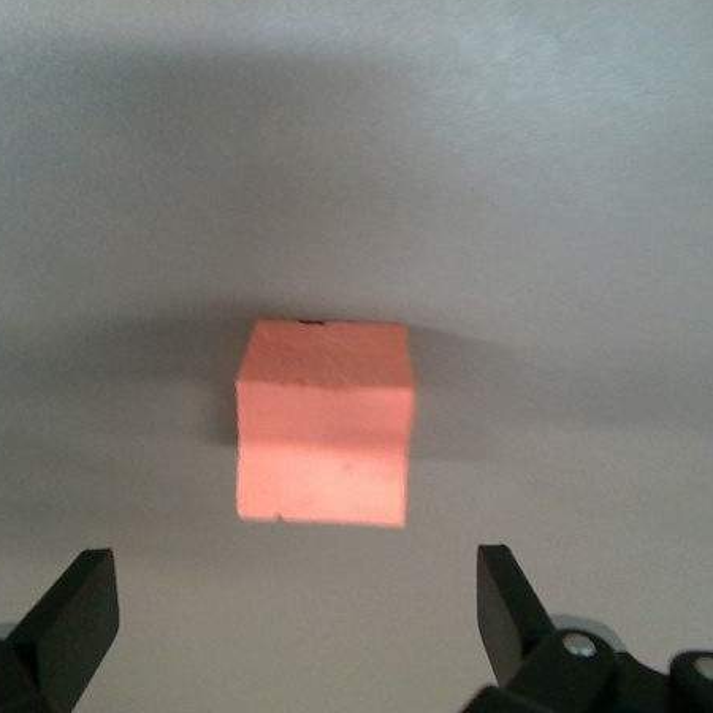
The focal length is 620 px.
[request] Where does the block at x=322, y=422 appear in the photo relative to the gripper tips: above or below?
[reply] above
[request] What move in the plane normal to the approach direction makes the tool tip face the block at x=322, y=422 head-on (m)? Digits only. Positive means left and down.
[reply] [-0.01, -0.02]
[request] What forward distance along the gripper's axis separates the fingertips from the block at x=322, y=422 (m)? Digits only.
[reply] 0.06
